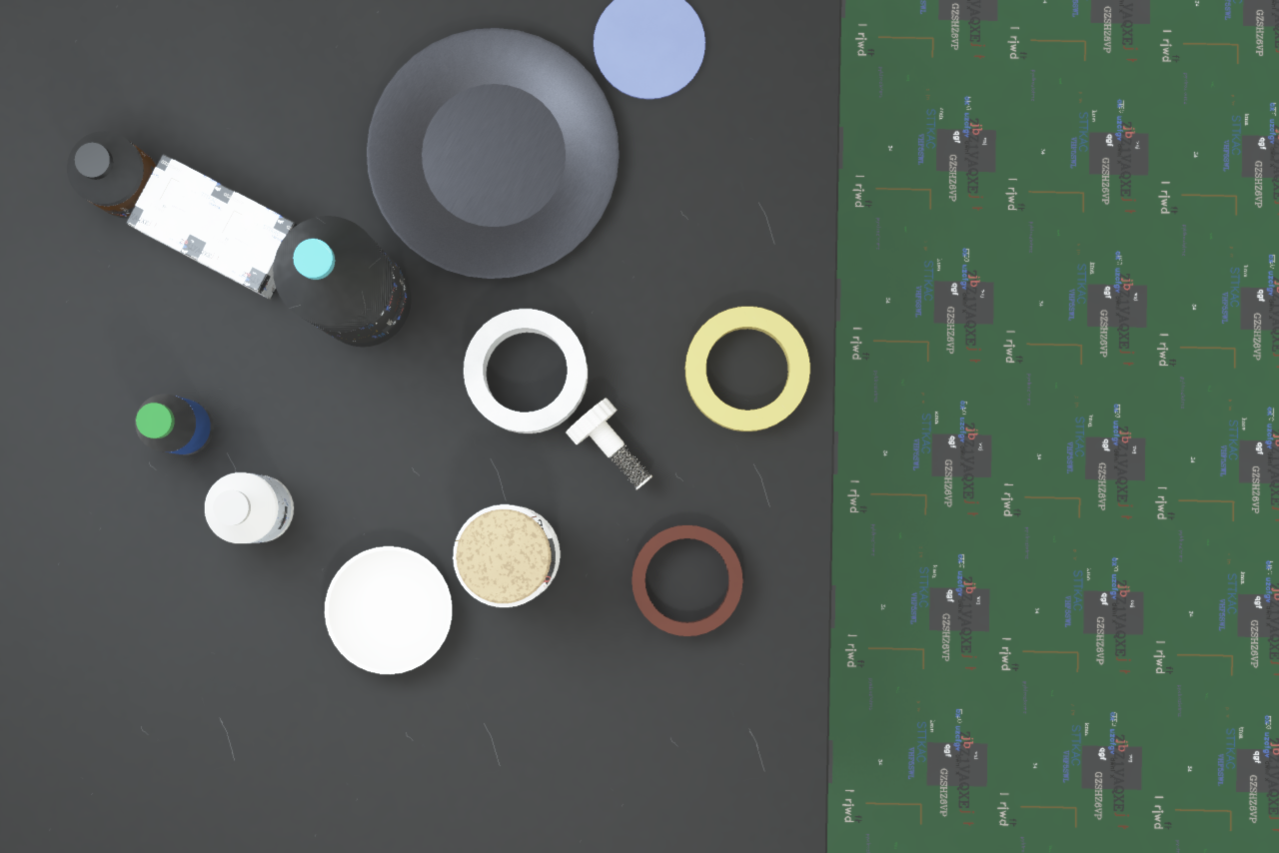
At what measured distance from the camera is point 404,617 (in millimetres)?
2008

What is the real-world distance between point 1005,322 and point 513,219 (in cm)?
112.2

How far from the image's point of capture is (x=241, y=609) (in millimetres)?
2013

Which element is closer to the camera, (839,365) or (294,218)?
(294,218)

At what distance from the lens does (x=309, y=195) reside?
202.9 centimetres

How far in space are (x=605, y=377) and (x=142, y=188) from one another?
0.445m

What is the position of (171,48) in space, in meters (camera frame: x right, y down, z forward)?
(-0.430, -0.347, 2.036)

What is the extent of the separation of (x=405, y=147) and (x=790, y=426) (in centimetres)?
43.4

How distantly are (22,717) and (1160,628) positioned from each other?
156.6 cm

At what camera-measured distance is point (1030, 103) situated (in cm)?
298.0

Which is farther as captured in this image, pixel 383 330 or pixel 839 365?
pixel 839 365

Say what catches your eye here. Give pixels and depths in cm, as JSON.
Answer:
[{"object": "bottle", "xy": [342, 282], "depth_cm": 175.2}]

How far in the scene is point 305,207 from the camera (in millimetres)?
2029

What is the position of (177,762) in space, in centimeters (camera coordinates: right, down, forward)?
(-41.9, 30.5, 200.7)

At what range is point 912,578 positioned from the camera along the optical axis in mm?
2952

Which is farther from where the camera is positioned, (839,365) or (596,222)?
(839,365)

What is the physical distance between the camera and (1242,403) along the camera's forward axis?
2.962m

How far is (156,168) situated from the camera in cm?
195.8
